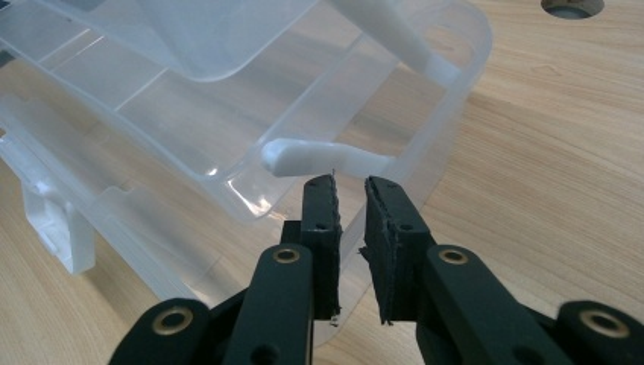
Answer this for the image: pixel (609, 165) closer to the camera than pixel (164, 323)? No
Determine whether pixel (272, 285) or pixel (175, 250) is closer to the camera. Pixel (272, 285)
Estimate, in the real 3D scene, the distance from pixel (210, 286) to pixel (394, 292). 16.8 cm
